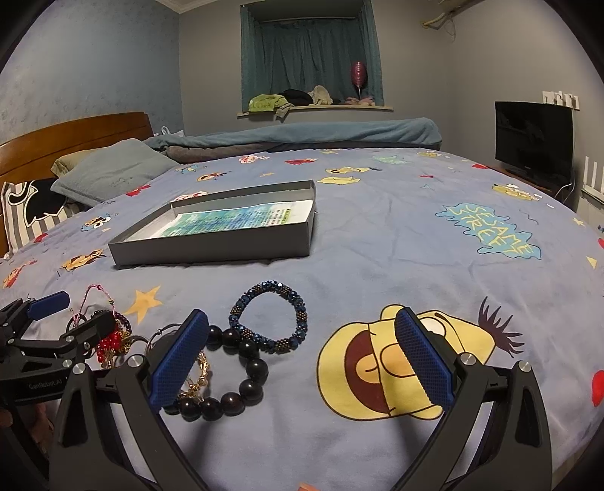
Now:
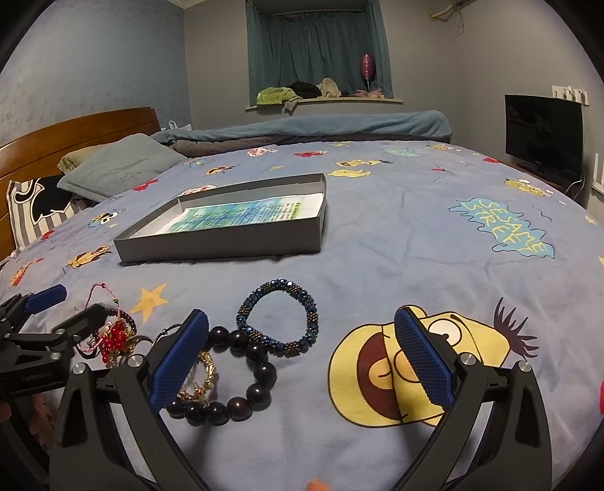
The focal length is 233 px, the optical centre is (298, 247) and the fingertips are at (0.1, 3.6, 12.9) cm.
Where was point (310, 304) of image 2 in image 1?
[299, 304]
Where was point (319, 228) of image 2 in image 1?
[308, 233]
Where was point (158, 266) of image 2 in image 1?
[152, 269]
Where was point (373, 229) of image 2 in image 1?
[360, 233]
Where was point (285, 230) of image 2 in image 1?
[275, 235]
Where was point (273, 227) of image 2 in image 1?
[264, 231]
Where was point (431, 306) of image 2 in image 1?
[414, 305]
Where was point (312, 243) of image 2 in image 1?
[301, 246]
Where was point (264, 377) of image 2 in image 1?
[256, 373]
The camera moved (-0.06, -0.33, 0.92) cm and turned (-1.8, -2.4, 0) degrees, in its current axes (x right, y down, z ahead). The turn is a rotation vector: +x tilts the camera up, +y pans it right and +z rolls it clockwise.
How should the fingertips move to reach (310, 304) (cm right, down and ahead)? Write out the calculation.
In image 1: (299, 304)
Lens distortion: small
Without the rotation = (299, 304) rotated by (1.8, 2.4, 0) degrees = (309, 296)
Shift in y = 296 - 304 = -8 px, too small to triangulate
Depth ≈ 15.9 cm
Right of the camera = (x - centre x) × depth / focal length = (310 - 298) × 15.9 / 233 = 0.8 cm
Down from the camera = (y - centre y) × depth / focal length = (304 - 247) × 15.9 / 233 = 3.9 cm
Offset = (right, down, depth) - fingertips = (0.8, 3.9, 15.9) - (0.1, 3.6, 12.9) = (0.7, 0.3, 3.0) cm
Would closing now pinch that exact spot? no
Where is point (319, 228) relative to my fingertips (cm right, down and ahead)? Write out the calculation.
In image 1: (308, 233)
Lens distortion: small
Without the rotation = (308, 233) rotated by (1.8, 2.4, 0) degrees = (318, 226)
Shift in y = 226 - 228 = -2 px, too small to triangulate
Depth ≈ 20.9 cm
Right of the camera = (x - centre x) × depth / focal length = (319 - 298) × 20.9 / 233 = 1.9 cm
Down from the camera = (y - centre y) × depth / focal length = (228 - 247) × 20.9 / 233 = -1.7 cm
Offset = (right, down, depth) - fingertips = (1.9, -1.7, 20.9) - (0.1, 3.6, 12.9) = (1.8, -5.3, 8.0) cm
Would closing now pinch that exact spot? no
